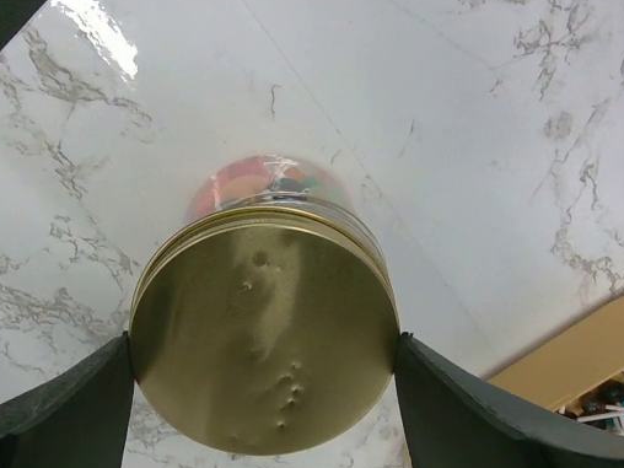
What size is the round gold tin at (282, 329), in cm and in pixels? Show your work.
True size ≈ 7.9 cm
Edges: (130, 329), (398, 329)
Size in pixels = 398 - 130 = 268 px
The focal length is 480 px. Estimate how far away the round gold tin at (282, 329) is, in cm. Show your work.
Depth = focal length × true size / size in pixels = 480 × 7.9 / 268 = 14.1 cm
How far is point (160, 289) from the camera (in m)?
0.134
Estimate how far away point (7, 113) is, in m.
0.189
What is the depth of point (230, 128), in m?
0.201
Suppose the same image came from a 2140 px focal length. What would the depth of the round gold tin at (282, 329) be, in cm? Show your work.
Depth = focal length × true size / size in pixels = 2140 × 7.9 / 268 = 63.1 cm
